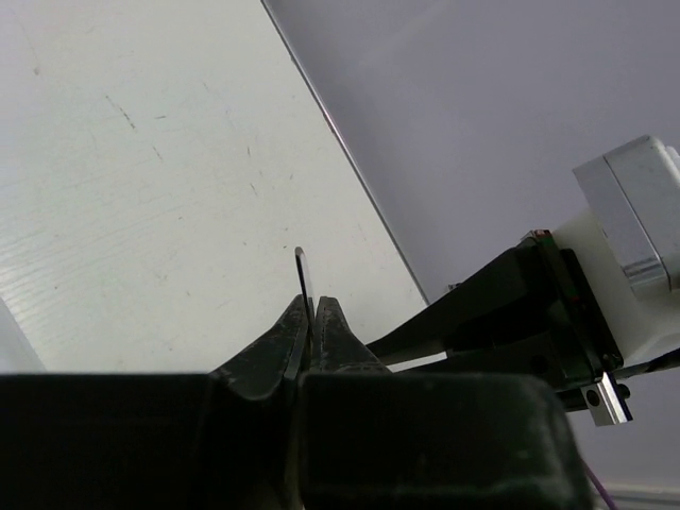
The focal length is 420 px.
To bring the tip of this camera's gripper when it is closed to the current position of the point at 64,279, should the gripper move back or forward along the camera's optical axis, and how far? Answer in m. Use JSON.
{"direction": "forward", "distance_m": 0.139}

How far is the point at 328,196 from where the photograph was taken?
0.531m

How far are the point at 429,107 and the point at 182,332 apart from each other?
435 millimetres

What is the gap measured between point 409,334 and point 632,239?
104 mm

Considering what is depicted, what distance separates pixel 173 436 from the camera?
0.041 metres

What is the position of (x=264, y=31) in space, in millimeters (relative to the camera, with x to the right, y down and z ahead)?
(-88, -293, 533)

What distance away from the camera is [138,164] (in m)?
0.354

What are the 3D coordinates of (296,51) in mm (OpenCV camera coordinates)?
(-53, -314, 627)

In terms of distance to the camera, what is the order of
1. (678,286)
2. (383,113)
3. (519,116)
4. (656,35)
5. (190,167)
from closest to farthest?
(678,286), (190,167), (656,35), (519,116), (383,113)

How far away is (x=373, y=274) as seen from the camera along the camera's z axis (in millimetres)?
549

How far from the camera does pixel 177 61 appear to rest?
16.44 inches

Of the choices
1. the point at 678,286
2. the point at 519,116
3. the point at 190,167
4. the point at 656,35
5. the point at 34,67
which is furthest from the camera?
the point at 519,116

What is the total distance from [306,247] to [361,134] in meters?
0.251

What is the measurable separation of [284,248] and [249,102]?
0.573ft

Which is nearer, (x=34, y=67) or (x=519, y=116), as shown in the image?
(x=34, y=67)

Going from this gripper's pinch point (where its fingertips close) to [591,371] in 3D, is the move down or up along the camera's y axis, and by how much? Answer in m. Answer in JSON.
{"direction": "down", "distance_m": 0.024}

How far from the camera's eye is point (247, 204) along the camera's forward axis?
429 millimetres

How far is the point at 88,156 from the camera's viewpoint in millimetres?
325

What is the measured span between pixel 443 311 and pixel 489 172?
0.437 metres

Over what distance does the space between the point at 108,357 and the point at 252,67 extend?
36.7 centimetres

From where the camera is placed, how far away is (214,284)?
14.75 inches

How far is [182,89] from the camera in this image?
410 mm

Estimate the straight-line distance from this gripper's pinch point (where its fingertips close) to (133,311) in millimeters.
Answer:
223

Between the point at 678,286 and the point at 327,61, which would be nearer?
the point at 678,286

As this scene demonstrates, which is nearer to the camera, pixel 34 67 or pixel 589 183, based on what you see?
pixel 589 183

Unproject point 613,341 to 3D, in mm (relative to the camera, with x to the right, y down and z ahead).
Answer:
(106, 31, 155)

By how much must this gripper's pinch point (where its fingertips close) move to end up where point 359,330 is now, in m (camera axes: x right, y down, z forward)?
(0.038, 0.069, 0.348)
